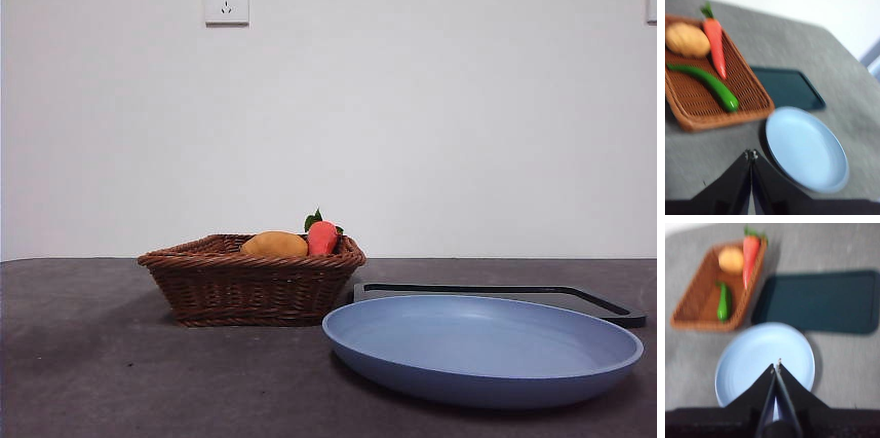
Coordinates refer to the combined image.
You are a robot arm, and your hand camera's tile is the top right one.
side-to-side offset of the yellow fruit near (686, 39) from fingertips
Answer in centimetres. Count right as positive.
-12.7

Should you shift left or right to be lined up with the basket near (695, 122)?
left

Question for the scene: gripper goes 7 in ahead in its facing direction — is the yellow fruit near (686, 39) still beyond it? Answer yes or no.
Yes.

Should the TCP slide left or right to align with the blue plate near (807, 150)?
right

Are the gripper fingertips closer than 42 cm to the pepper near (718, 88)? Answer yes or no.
Yes.

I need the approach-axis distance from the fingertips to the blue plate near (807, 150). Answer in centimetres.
31.1

